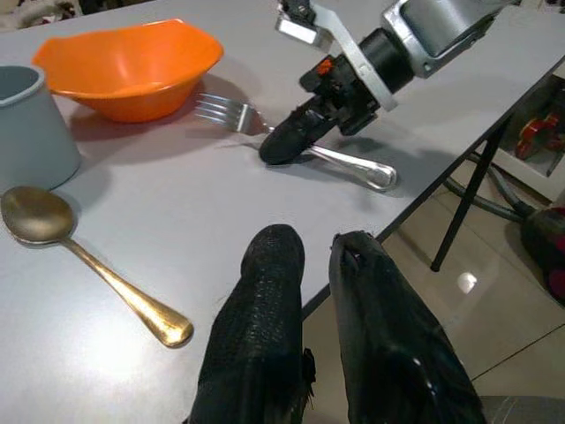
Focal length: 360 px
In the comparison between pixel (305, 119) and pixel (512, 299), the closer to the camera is pixel (305, 119).
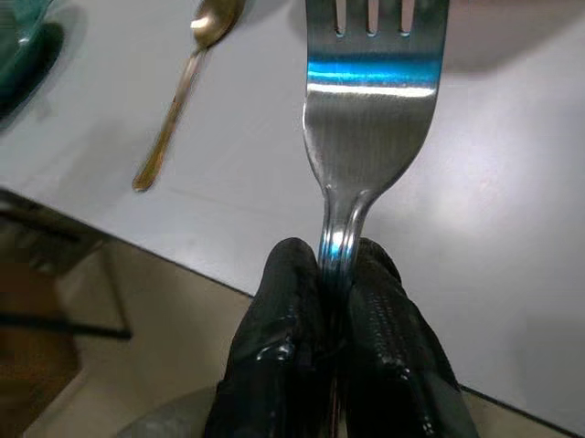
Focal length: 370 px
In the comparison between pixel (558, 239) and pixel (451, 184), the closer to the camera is pixel (558, 239).
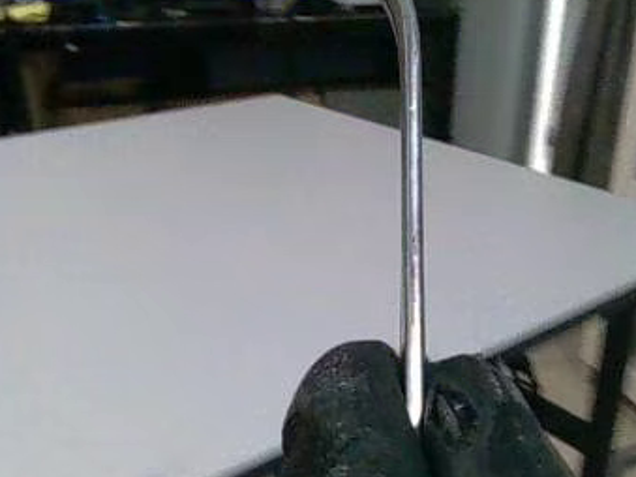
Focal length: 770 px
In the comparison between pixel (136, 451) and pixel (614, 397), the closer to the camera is pixel (136, 451).
